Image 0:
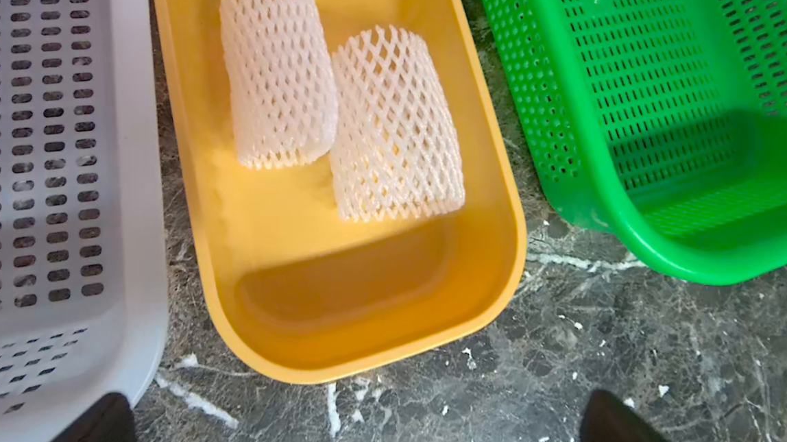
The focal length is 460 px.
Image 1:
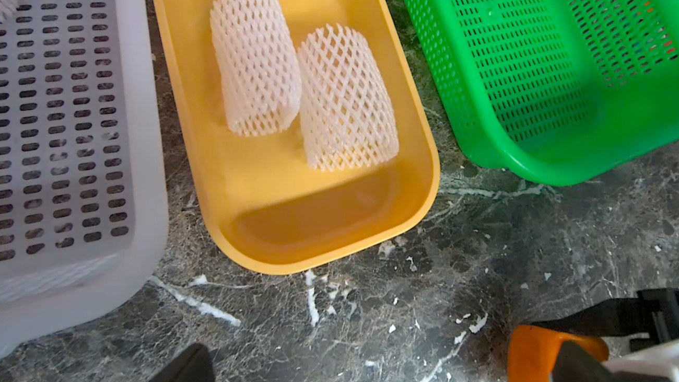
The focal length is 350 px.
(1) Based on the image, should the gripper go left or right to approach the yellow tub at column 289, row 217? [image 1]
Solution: Left
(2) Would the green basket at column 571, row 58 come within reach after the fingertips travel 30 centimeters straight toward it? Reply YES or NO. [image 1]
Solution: NO
